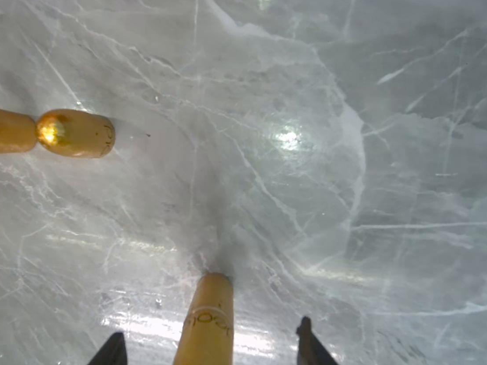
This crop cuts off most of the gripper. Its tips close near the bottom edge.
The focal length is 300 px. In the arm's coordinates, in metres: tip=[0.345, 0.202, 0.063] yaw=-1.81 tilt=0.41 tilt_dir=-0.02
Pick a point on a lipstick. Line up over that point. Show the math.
Lipstick: pixel (202, 356)
Spot straight below the gripper: (214, 348)
Offset right in the image ≈ -0.003 m
Offset up in the image ≈ 0.003 m
Image right, in the arm's axes = (cos(yaw), sin(yaw)) = (cos(-1.81), sin(-1.81)) = (-0.237, -0.972)
Image up, in the arm's axes = (-sin(yaw), cos(yaw)) = (0.972, -0.237)
Move = offset right * image right + offset up * image up = -0.003 * (-0.237, -0.972) + 0.003 * (0.972, -0.237) = (0.004, 0.002) m
New position = tip + move = (0.345, 0.202) + (0.004, 0.002) = (0.349, 0.204) m
Length of the move = sqrt(0.004^2 + 0.002^2) = 0.004 m
Lined up to begin with (within 0.02 m)? 0.004 < 0.02, so yes
